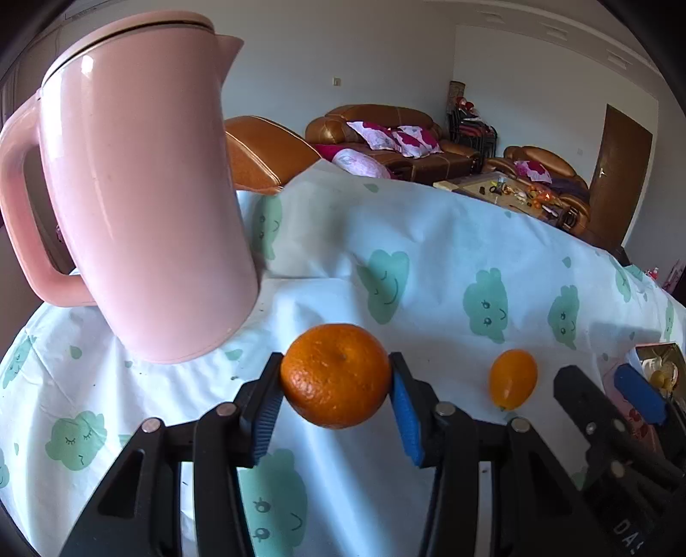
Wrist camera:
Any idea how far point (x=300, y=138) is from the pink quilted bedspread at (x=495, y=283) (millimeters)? I'd need a view that shows the pink quilted bedspread, and this one doesn't.
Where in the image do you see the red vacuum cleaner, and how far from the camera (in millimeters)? I don't see a red vacuum cleaner.
